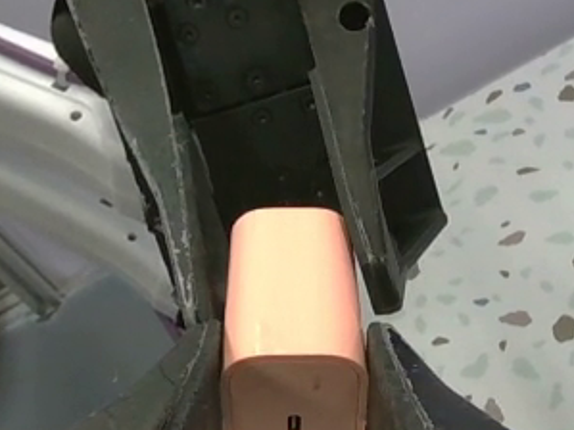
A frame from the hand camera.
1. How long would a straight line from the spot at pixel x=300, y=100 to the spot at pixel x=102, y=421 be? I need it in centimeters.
14.5 cm.
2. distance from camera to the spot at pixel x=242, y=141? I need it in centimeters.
22.5 cm.
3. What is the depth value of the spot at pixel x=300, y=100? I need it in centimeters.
22.2 cm.
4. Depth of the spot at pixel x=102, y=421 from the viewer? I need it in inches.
3.7 in.
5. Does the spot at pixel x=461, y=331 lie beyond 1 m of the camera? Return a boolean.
False
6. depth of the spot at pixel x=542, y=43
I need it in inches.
29.5 in.
